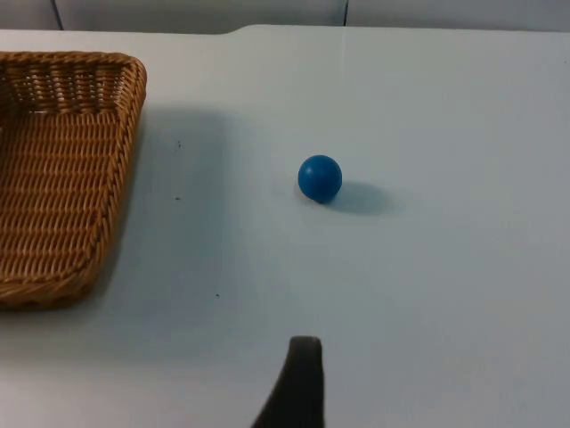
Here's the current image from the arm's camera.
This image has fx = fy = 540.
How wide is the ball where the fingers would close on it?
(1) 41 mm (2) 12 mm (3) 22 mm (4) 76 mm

1

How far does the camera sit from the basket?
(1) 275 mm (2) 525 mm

2

